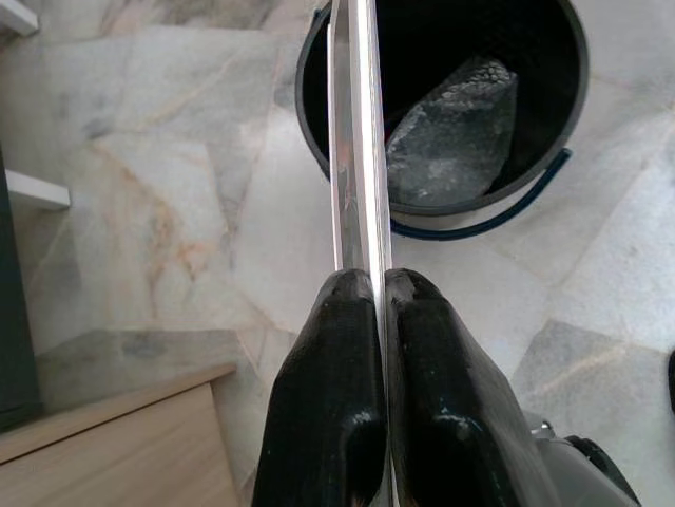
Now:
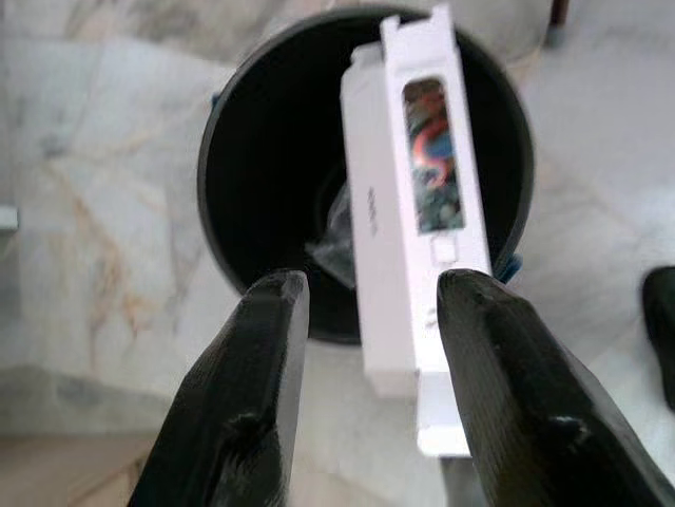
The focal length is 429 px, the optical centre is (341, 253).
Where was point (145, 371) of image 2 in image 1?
[207, 308]
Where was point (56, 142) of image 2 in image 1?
[99, 124]
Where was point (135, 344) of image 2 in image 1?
[194, 286]
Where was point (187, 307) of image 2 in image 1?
[240, 241]
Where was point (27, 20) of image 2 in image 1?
[63, 29]
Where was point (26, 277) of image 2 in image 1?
[82, 249]
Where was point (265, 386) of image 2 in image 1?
on the gripper
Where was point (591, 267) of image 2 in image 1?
[591, 129]
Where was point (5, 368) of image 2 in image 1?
[69, 338]
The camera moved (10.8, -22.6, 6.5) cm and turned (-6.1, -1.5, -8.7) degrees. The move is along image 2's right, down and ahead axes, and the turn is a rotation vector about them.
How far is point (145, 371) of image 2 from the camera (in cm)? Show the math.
Same point in image 1: (207, 308)
Lens distortion: small
Corrected for the turn = (207, 308) rotated by (6.1, 1.5, 8.7) degrees = (217, 242)
Parallax in y = 242 - 371 = -129 px
Pixels from centre = 242 - 253 = -11 px
Depth = (focal length * move down - pixels from centre * move ahead) / parallax = (429 * (-22.6) - (-11) * 6.5) / (-129) = (-9695.4 - (-71.5)) / (-129) = -9623.9 / (-129) = 74.6 cm
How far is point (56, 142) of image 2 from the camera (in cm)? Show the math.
Same point in image 1: (99, 124)
Lens distortion: small
Corrected for the turn = (99, 124) rotated by (6.1, 1.5, 8.7) degrees = (130, 39)
Parallax in y = 39 - 142 = -103 px
Pixels from centre = 39 - 253 = -214 px
Depth = (focal length * move down - pixels from centre * move ahead) / parallax = (429 * (-22.6) - (-214) * 6.5) / (-103) = (-9695.4 - (-1391)) / (-103) = -8304.4 / (-103) = 80.6 cm
